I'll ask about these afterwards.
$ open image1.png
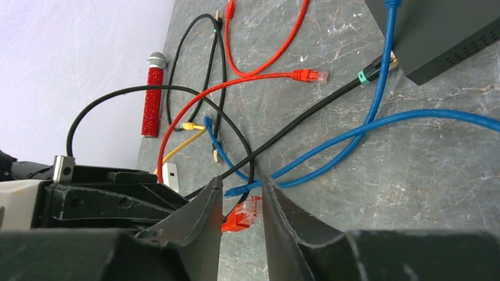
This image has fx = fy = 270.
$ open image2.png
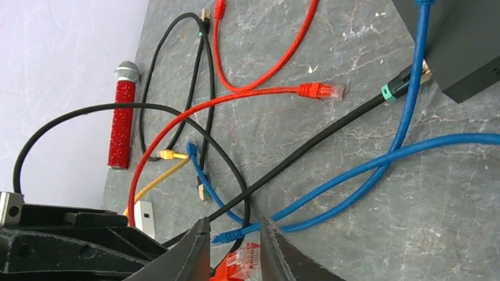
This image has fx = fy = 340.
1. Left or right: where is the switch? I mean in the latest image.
Right
